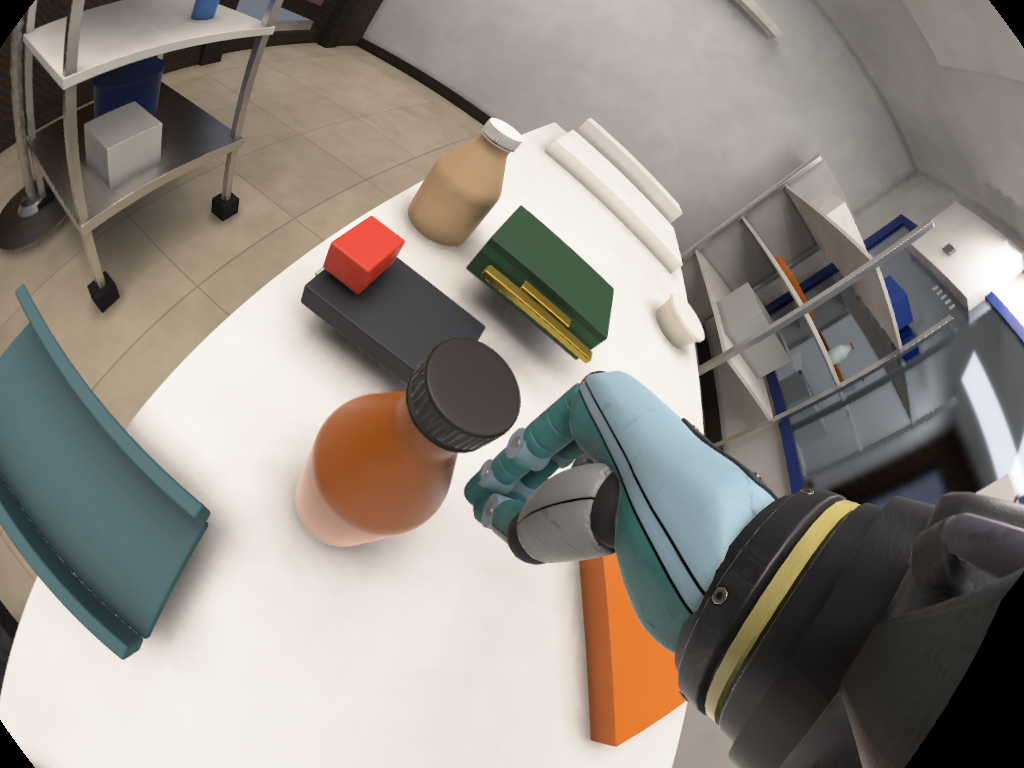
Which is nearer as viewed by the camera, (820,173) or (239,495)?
(239,495)

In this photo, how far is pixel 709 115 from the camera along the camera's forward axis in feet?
6.920

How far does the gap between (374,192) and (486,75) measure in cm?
198.6

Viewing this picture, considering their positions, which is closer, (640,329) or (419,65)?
(640,329)

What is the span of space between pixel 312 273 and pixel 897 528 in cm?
39.4

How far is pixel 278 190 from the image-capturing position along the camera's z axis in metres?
1.173

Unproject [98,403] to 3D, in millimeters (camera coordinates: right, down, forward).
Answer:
(-224, 11, 108)

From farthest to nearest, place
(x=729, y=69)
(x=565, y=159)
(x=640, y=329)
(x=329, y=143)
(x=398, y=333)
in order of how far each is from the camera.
1. (x=729, y=69)
2. (x=329, y=143)
3. (x=565, y=159)
4. (x=640, y=329)
5. (x=398, y=333)

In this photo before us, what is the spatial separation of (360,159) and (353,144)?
153mm

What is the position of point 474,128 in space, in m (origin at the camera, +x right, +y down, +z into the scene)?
(-0.313, -2.132, 2.560)

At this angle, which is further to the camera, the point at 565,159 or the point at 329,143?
the point at 329,143

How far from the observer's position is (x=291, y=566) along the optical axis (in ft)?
0.650

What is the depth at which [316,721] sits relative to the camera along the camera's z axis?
5.84 inches

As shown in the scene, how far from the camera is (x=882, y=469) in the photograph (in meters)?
1.138

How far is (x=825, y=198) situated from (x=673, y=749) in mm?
2949

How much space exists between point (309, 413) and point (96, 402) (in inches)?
6.45

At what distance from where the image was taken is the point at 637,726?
24.2 cm

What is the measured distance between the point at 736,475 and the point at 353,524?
0.464 feet

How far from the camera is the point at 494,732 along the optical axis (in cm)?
20.9

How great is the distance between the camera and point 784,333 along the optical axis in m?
2.251

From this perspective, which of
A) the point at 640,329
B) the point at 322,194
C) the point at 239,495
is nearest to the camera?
the point at 239,495

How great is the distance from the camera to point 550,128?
42.51 inches

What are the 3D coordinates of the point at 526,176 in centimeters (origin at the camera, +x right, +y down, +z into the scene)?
(3.1, -44.6, 70.8)
